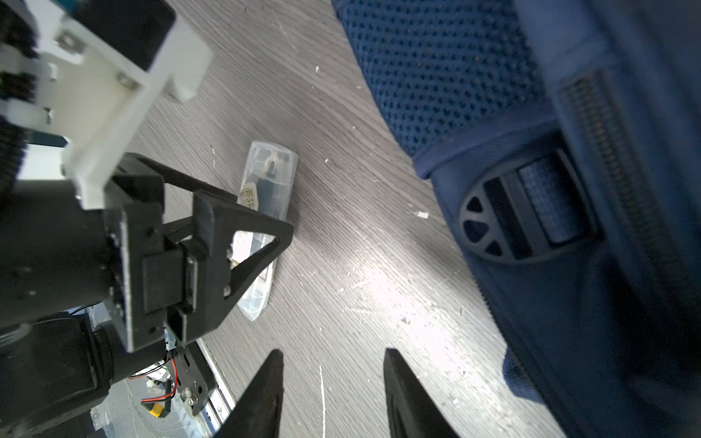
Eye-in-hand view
[request] I'd like the distance from the camera to the surface at (x=300, y=365). Answer in inches.
[reply] 7.8
[request] Please tell me the depth of the plastic buckle at pixel (x=527, y=223) as seen from the camera. Answer in inches.
[reply] 3.0
[request] Determine the distance from the zip at pixel (x=607, y=152) to the plastic buckle at pixel (x=527, y=223). Answer in inches.
[reply] 0.9
[request] Tell me by how much the surface at (x=422, y=275) is farther from the camera than the zip at pixel (x=607, y=152). Answer in inches.
[reply] 3.2
[request] How far does the surface at (x=593, y=196) lie from the point of view of this shot? Answer in inches.
[reply] 2.5
